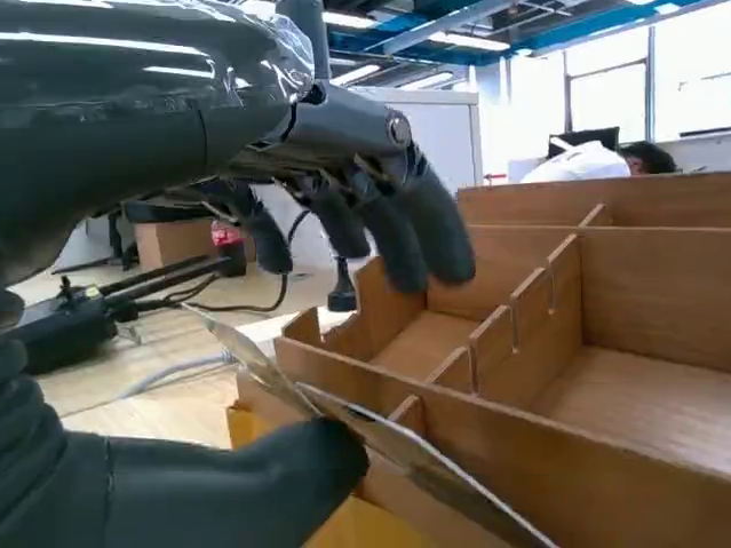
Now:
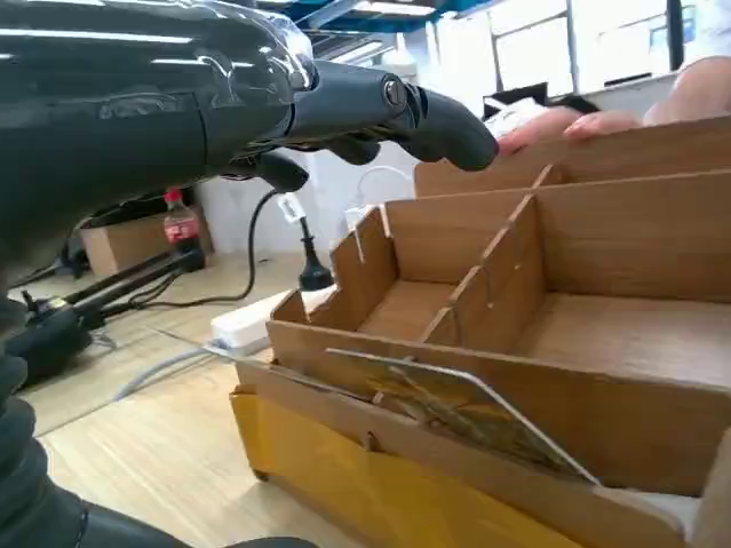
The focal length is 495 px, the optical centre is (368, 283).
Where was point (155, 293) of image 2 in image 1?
[191, 293]
